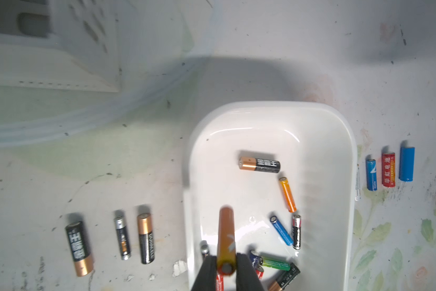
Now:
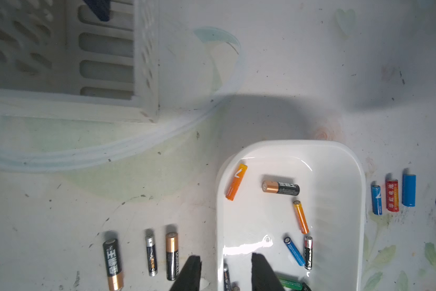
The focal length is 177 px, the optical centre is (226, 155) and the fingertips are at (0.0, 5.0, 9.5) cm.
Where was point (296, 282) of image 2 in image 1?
[284, 263]
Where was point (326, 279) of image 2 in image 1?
[315, 259]
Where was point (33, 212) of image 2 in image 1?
out of view
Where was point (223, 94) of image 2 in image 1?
[196, 56]
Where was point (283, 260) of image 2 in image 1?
[270, 240]
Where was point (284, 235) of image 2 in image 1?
[270, 213]
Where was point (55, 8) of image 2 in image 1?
out of view
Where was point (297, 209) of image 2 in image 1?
[283, 186]
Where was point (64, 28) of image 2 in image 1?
out of view
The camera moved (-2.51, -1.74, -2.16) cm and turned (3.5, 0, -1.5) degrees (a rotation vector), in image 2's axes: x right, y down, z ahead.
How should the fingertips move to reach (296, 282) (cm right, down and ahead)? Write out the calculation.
Match in image 1: (284, 263)
Lens distortion: small
Without the rotation = (284, 263) rotated by (-3.5, 0, 1.5) degrees = (283, 280)
Disparity in x = 283 − 296 = -13 px
Pixels from centre = 283 − 226 = 57 px
Depth = (focal length × move right − pixels from centre × move ahead) ÷ disparity = (177 × (-2.51) − 57 × (-2.16)) ÷ (-13) = (-444.27 − (-123.12)) ÷ (-13) = -321.15 ÷ (-13) = 24.7 cm
Right of the camera ≈ 9.9 cm
Down from the camera ≈ 16.5 cm
Offset = (right, down, depth) − fingertips = (9.9, 16.5, 24.7) − (0.0, 5.0, 9.5) = (9.9, 11.5, 15.2) cm
Between the fingers? no
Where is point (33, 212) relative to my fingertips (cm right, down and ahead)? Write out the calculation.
Match in image 1: out of view, so can't triangulate
Depth by eye ≈ 17.6 cm
Right of the camera ≈ -19.2 cm
Down from the camera ≈ 5.2 cm
Offset = (right, down, depth) − fingertips = (-19.2, 5.2, 17.6) − (0.0, 5.0, 9.5) = (-19.2, 0.2, 8.1) cm
Between the fingers? no
